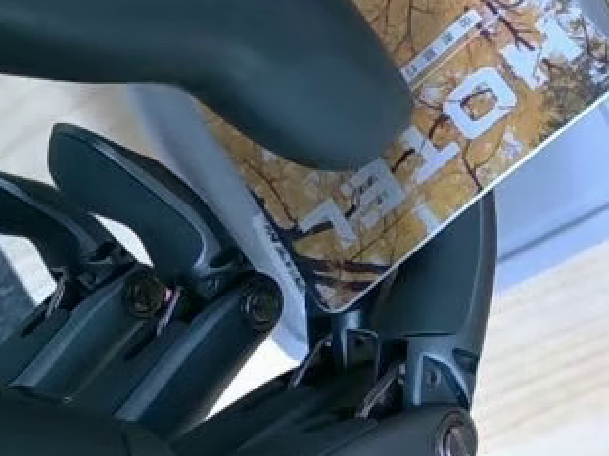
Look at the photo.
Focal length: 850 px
* **point [541, 410] depth estimate:** 20.3 cm
* **camera-to-point [106, 169] distance:** 16.9 cm
* **camera-to-point [606, 235] distance:** 18.2 cm
